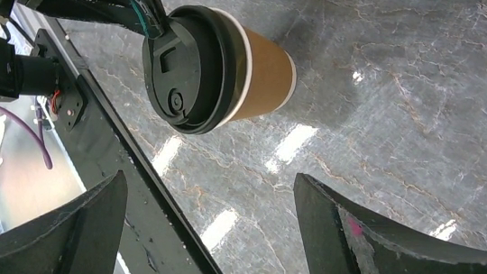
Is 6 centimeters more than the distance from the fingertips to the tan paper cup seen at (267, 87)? nope
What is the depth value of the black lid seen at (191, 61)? As far as I can tell, the black lid seen at (191, 61) is 22.2 centimeters from the camera.
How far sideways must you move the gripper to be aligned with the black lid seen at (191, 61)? Measured sideways from the fingers, the position of the black lid seen at (191, 61) is 1.2 centimeters to the left.
